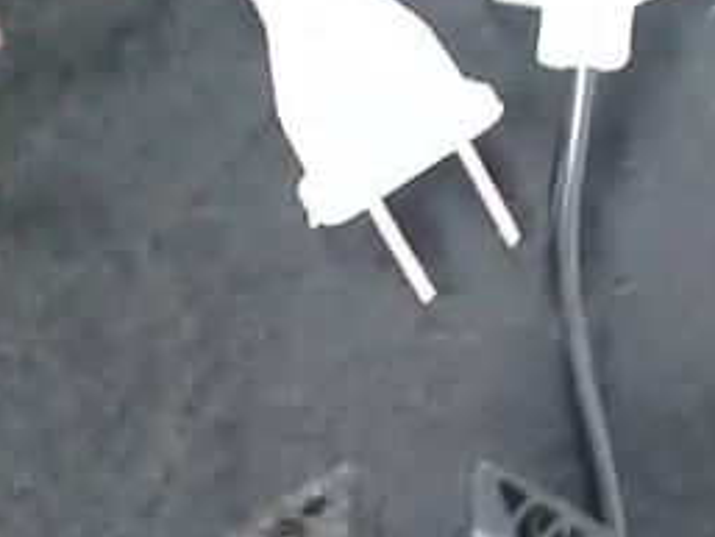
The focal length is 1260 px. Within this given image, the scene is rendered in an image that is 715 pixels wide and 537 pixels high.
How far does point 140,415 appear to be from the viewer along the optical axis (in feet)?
0.512

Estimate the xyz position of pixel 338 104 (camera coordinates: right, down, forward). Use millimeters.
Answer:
(-2, -18, 142)

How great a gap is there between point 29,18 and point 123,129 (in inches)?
0.63

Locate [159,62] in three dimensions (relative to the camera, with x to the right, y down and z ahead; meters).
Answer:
(-0.023, -0.024, 0.153)

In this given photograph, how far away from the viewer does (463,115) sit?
141 millimetres

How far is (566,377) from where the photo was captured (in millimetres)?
160

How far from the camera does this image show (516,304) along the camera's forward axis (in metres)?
0.159

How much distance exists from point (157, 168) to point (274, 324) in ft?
0.076

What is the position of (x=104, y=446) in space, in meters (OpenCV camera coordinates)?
(-0.030, 0.022, 0.156)

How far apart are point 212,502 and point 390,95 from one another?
0.181 ft

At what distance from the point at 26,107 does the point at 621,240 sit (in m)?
0.073

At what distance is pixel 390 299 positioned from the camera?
15.7 cm

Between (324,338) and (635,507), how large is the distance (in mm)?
47

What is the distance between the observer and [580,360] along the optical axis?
0.159m

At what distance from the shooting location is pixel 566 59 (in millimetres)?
142

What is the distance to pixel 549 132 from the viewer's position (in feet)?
0.517

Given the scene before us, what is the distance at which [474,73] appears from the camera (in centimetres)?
15.6
